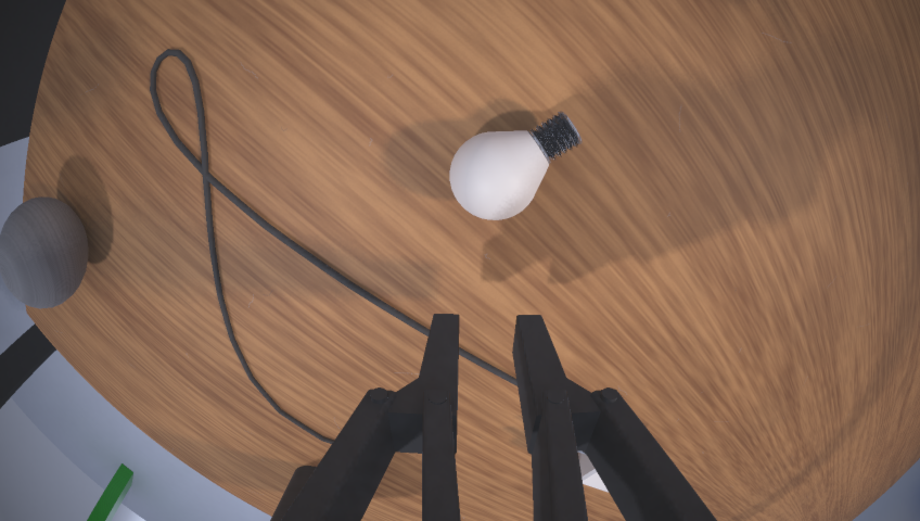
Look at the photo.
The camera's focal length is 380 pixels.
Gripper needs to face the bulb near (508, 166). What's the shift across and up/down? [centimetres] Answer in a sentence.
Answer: Slide 0.5 centimetres to the right and 5.9 centimetres up.
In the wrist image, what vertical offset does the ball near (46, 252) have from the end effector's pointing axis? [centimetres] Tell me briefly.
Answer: About 3.7 centimetres up.
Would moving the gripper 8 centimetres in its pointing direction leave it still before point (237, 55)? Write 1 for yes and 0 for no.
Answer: 0
